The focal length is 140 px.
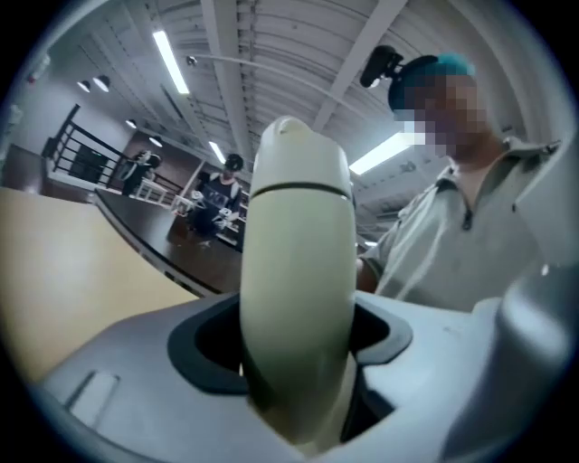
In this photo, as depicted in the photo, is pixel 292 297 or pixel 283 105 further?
pixel 283 105

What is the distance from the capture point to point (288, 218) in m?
0.06

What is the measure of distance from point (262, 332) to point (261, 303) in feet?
0.06

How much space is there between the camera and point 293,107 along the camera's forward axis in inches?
63.67

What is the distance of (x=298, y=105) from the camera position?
1.56 meters

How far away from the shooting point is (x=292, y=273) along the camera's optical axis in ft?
0.20

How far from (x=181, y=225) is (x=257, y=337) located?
3.283 feet

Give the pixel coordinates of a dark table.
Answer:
(185, 247)

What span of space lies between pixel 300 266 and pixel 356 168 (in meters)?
1.88

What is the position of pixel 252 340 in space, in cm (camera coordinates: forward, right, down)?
(6.3, -2.1, 6.4)

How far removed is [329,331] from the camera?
2.42 inches

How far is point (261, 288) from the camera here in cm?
6.3

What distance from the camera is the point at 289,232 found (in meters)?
0.06

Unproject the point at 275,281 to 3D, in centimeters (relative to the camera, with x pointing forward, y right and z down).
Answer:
(6.1, -0.7, 2.5)

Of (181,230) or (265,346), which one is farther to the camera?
(181,230)

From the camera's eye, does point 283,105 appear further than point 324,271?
Yes

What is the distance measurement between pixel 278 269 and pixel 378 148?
5.233ft

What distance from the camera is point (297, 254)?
61 mm

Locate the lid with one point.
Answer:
(303, 149)
